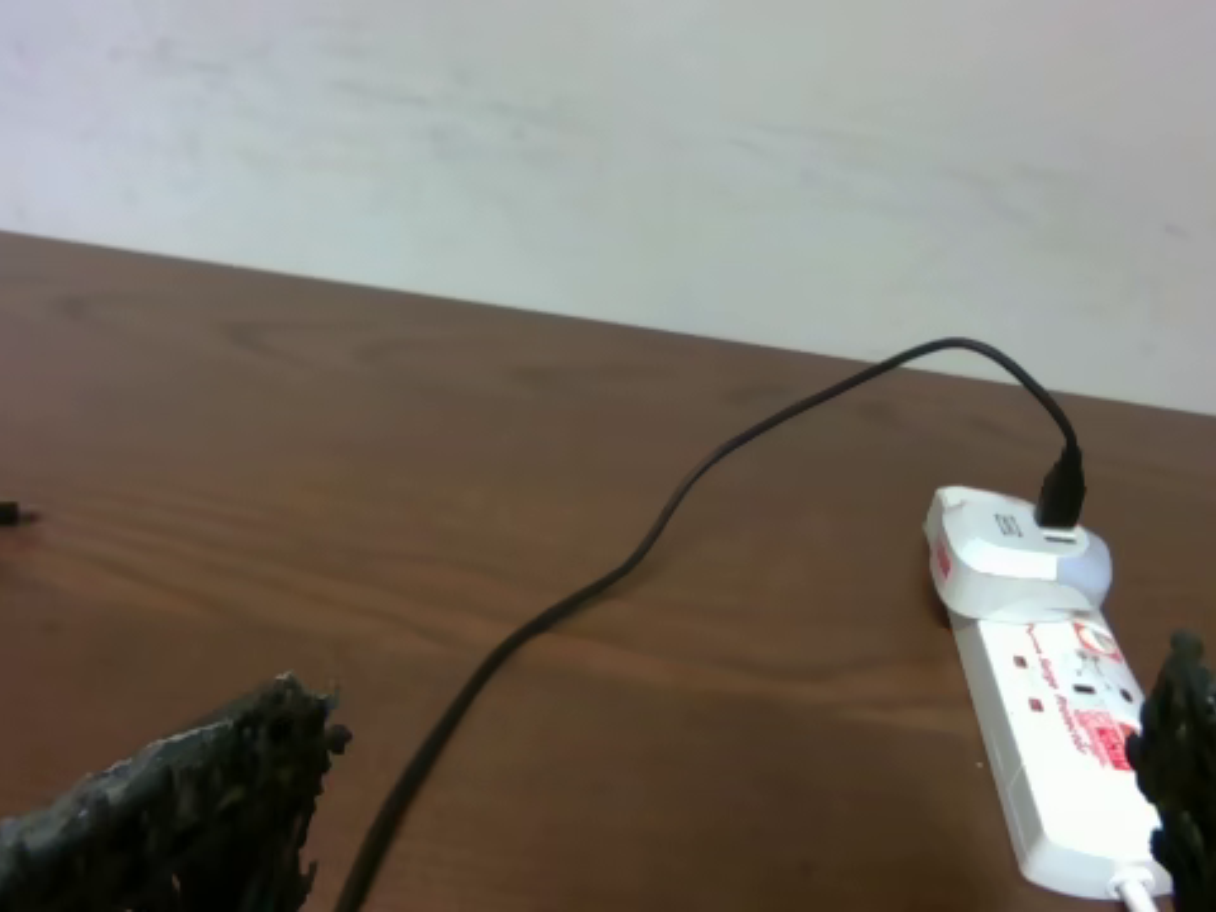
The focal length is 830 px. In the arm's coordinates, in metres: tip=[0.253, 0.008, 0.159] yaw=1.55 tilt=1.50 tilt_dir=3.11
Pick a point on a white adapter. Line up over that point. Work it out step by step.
White adapter: at (1012, 543)
Spot straight below the gripper: below the image
Gap right in the image ≈ 0.134 m
Gap up in the image ≈ 0.210 m
Image right, in the arm's axes = (cos(yaw), sin(yaw)) = (cos(1.55), sin(1.55)) = (0.021, 1.000)
Image up, in the arm's axes = (-sin(yaw), cos(yaw)) = (-1.000, 0.021)
Move = gap right × image right + gap up × image up = 0.134 × (0.021, 1.000) + 0.210 × (-1.000, 0.021) = (-0.207, 0.138) m
Target = tip + move = (0.253, 0.008) + (-0.207, 0.138) = (0.046, 0.146) m
Distance to move = √((-0.207)² + 0.138²) = 0.249 m
Lined up to begin with (within 0.02 m)? 0.249 ≥ 0.02, so no
